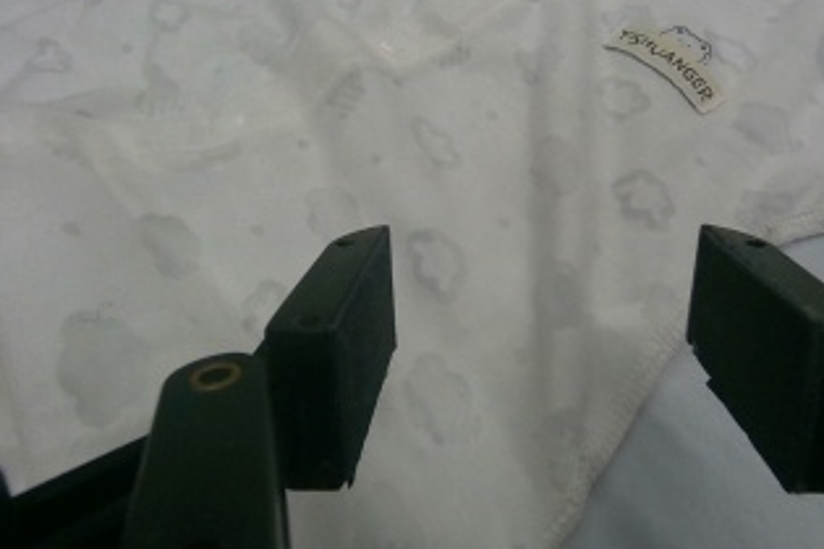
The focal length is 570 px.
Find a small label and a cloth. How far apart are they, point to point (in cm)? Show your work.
Small label: at (668, 66), depth ≈ 17.5 cm
Cloth: at (461, 118), depth ≈ 16.8 cm
Gap in the image plane ≈ 6.6 cm
Depth gap = 17.5 - 16.8 = 0.7 cm
Total distance = sqrt(gap in the image plane^2 + depth gap^2) = sqrt(6.6^2 + 0.7^2) = 6.6 cm
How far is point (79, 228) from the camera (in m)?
0.121
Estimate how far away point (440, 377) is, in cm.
13.0
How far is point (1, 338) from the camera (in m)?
0.106
